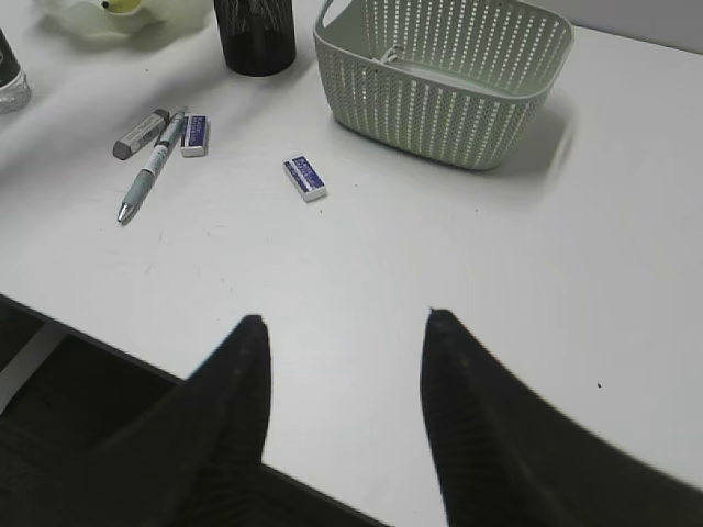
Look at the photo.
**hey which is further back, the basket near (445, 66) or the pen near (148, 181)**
basket

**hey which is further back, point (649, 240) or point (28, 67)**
point (28, 67)

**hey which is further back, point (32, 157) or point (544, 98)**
point (32, 157)

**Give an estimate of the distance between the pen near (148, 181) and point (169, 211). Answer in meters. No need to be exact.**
0.04

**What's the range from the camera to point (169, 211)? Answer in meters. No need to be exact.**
0.44

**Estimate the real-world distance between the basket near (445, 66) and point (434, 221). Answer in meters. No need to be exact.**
0.20

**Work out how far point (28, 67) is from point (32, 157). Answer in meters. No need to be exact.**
0.14

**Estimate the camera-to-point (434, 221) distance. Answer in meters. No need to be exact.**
0.43

